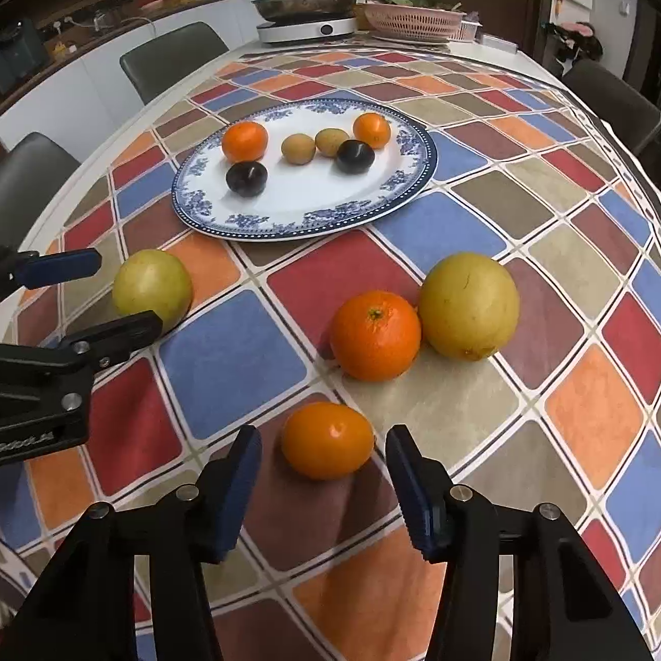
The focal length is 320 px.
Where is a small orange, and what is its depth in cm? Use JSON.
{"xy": [327, 439], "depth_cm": 11.5}
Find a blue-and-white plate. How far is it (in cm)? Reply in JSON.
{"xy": [386, 210], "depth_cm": 17.5}
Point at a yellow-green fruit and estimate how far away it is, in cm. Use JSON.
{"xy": [152, 287], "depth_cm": 14.6}
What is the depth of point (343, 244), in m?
0.186
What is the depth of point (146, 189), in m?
0.249
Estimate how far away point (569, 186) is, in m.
0.201
